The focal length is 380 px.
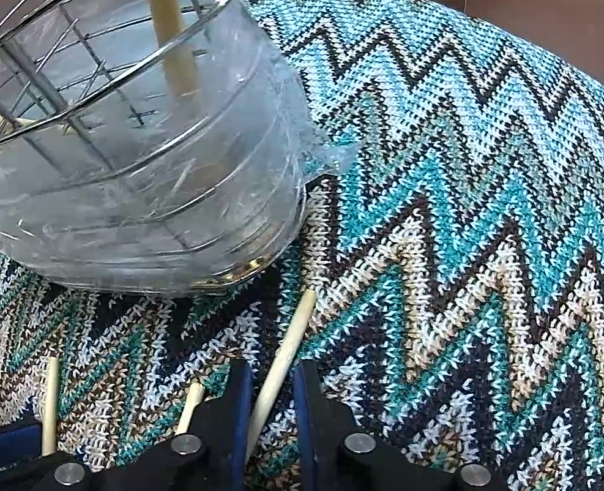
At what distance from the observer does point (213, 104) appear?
0.251ft

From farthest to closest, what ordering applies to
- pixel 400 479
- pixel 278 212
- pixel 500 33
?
1. pixel 500 33
2. pixel 278 212
3. pixel 400 479

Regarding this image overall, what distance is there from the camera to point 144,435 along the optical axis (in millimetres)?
114

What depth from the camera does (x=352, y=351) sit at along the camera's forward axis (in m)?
0.12

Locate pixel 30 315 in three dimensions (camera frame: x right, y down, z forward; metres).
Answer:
(-0.131, 0.032, 0.145)

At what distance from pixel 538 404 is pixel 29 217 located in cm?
17.0

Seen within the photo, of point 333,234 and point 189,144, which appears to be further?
point 333,234

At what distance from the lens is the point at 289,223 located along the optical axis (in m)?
0.13

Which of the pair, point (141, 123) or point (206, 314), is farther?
point (206, 314)

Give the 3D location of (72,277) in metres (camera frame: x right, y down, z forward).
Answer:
(-0.090, 0.011, 0.128)

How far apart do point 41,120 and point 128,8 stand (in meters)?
0.07

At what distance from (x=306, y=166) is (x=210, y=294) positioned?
6.7 cm

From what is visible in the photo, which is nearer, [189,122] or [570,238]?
[189,122]

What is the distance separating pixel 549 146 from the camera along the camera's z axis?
150 millimetres

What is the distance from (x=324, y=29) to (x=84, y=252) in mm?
197

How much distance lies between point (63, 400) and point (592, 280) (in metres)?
0.22

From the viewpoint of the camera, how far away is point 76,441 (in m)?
0.12

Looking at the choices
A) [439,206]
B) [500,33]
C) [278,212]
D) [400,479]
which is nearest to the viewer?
[400,479]

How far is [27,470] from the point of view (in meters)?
0.08

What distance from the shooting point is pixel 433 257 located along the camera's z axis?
13.3 cm

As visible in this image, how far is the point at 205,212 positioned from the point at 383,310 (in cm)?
6.8

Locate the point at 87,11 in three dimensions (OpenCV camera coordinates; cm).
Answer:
(-7.4, -8.7, 10.0)

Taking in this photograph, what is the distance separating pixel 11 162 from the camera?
0.07m
